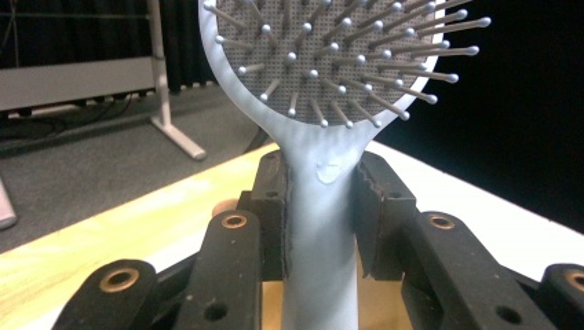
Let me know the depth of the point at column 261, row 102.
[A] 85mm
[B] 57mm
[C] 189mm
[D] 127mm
A
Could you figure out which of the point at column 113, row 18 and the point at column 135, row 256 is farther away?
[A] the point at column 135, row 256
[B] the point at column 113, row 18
B
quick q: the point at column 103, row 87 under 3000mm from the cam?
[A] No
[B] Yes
B
